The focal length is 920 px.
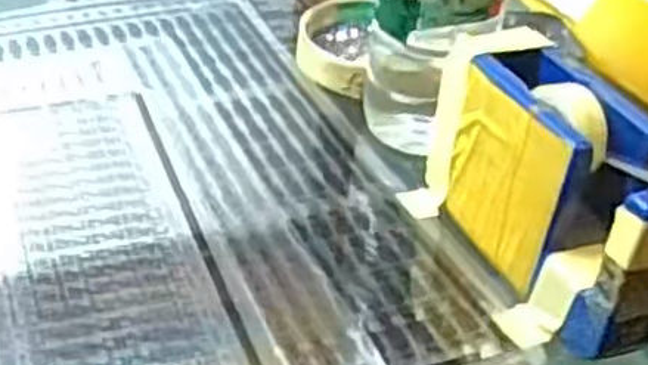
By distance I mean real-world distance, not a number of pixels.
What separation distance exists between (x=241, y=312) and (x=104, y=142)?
0.470 ft

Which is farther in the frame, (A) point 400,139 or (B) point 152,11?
(B) point 152,11

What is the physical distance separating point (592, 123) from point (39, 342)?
23.5 cm

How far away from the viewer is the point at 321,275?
403 mm

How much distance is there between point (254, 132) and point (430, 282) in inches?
5.38

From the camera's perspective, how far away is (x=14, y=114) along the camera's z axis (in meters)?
0.487

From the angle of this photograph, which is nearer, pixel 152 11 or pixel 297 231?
pixel 297 231

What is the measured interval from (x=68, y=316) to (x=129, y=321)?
0.96 inches

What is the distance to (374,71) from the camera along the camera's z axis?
49.1 cm

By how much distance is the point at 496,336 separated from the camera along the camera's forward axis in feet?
1.254

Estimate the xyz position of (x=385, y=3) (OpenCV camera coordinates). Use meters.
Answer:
(0.030, -0.088, 0.456)

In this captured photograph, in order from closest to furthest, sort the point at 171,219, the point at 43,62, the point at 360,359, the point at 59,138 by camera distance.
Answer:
the point at 360,359
the point at 171,219
the point at 59,138
the point at 43,62

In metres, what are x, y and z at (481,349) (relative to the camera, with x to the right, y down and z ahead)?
(0.062, 0.066, 0.376)

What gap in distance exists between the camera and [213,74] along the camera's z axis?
0.537 metres

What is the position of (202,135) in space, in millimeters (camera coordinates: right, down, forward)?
(-64, -25, 482)

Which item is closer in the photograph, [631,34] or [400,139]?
[400,139]

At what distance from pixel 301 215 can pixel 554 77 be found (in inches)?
5.08

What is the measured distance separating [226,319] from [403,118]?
0.561 feet

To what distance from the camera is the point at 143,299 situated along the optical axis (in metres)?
0.378

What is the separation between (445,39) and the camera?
0.437 meters

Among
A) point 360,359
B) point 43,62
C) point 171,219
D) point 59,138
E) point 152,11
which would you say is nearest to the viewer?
point 360,359

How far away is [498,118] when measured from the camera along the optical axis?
0.398 m

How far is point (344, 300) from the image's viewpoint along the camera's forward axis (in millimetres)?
391
